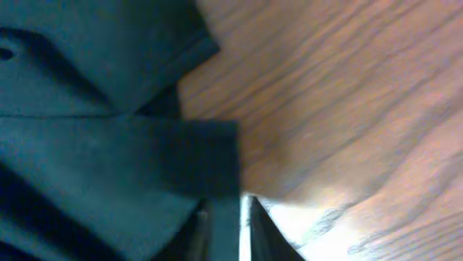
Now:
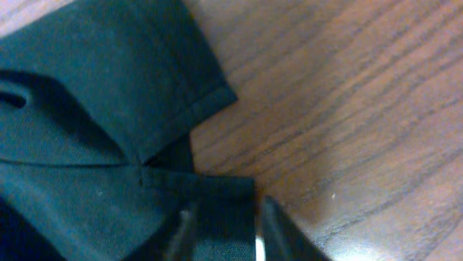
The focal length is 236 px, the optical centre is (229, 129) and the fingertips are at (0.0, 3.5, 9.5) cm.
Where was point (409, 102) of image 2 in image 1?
[371, 47]
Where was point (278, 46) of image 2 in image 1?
out of view
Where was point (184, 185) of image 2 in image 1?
[172, 131]
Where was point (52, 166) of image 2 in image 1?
[46, 117]
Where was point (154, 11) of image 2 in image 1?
out of view
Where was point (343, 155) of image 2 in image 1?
[316, 97]
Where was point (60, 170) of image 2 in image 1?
[54, 120]
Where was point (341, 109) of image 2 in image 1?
[313, 55]
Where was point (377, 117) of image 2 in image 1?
[344, 61]
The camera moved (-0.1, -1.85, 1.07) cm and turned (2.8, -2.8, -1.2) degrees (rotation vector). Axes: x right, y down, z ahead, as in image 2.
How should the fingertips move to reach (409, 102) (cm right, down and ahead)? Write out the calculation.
Same point in image 1: (371, 47)
Lens distortion: small
With the camera's turn undone = (371, 47) rotated by (-2.8, 2.8, 1.2) degrees = (386, 61)
Disparity in y = 61 - 102 = -41 px
Pixels from centre = 61 - 129 = -68 px
Depth = (focal length × move down - pixels from centre × move ahead) / disparity = (236 × (-1.85) - (-68) × 1.07) / (-41) = (-436.6 - (-72.76)) / (-41) = -363.84 / (-41) = 8.9 cm
Right of the camera = (x - centre x) × depth / focal length = (409 - 229) × 8.9 / 236 = 6.8 cm
Down from the camera = (y - centre y) × depth / focal length = (102 - 129) × 8.9 / 236 = -1.0 cm
From the fingertips = (right, down, depth) - fingertips = (6.8, -1.0, 8.9) - (0.0, 3.5, 9.5) = (6.8, -4.5, -0.6) cm
Between the fingers? no
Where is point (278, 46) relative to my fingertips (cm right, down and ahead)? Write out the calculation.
Same point in image 1: out of view, so can't triangulate
Depth by eye ≈ 9.3 cm
Right of the camera = (x - centre x) × depth / focal length = (278 - 229) × 9.3 / 236 = 1.9 cm
Down from the camera = (y - centre y) × depth / focal length = (46 - 129) × 9.3 / 236 = -3.3 cm
From the fingertips = (right, down, depth) - fingertips = (1.9, -3.3, 9.3) - (0.0, 3.5, 9.5) = (1.9, -6.8, -0.2) cm
Between the fingers? no
